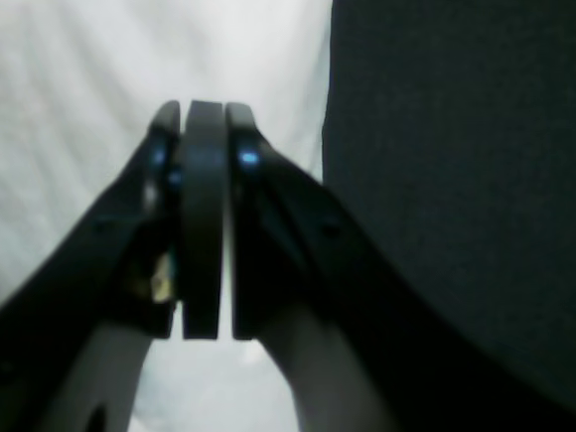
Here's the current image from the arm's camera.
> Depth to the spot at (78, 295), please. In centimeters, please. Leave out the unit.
6.6
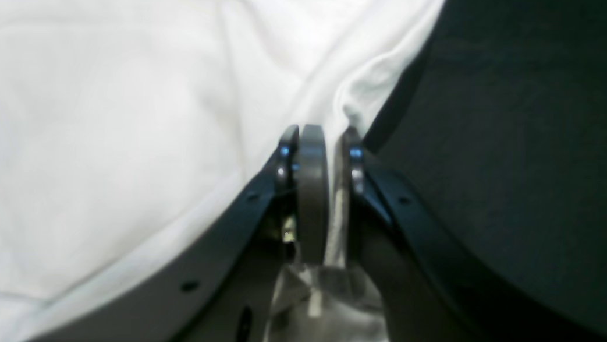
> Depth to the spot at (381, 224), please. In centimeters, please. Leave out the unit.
7.8
